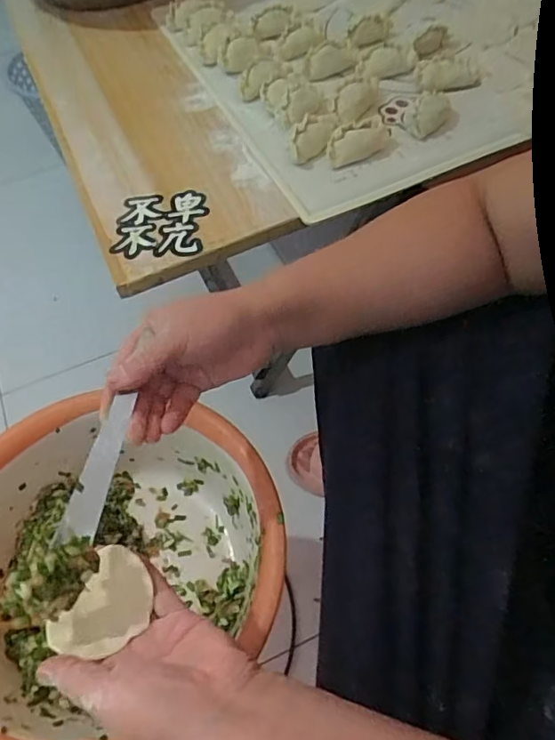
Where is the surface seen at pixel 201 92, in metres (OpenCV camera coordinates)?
(-0.077, -0.281, 0.553)

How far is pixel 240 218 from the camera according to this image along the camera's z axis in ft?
1.473

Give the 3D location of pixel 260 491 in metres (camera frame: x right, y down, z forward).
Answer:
(-0.015, 0.102, 0.457)

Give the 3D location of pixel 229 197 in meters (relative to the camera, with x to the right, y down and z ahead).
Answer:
(-0.040, -0.146, 0.465)

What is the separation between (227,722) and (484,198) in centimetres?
36.7

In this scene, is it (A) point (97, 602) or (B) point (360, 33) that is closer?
(A) point (97, 602)

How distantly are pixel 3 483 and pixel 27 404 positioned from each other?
562 mm

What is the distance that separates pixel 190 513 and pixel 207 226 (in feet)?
0.939

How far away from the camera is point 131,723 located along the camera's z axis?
10.66 inches

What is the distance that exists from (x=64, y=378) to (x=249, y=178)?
0.686 meters

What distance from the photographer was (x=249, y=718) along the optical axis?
0.270 m

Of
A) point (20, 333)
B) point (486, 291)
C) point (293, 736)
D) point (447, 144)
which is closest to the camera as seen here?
point (293, 736)

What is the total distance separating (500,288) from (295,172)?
19.7cm

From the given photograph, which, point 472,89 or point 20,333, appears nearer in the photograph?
point 472,89

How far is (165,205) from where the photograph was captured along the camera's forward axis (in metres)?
0.466

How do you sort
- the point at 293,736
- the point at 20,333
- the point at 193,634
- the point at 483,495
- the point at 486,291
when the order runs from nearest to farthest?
the point at 293,736 < the point at 193,634 < the point at 483,495 < the point at 486,291 < the point at 20,333

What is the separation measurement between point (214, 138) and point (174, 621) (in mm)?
406

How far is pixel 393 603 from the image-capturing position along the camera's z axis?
34.4 centimetres

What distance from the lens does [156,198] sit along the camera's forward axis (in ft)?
1.545

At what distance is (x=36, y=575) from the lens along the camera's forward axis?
0.986ft

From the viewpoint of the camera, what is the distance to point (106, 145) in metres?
0.507

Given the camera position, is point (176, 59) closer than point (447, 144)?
No

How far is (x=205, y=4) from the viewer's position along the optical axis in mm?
592
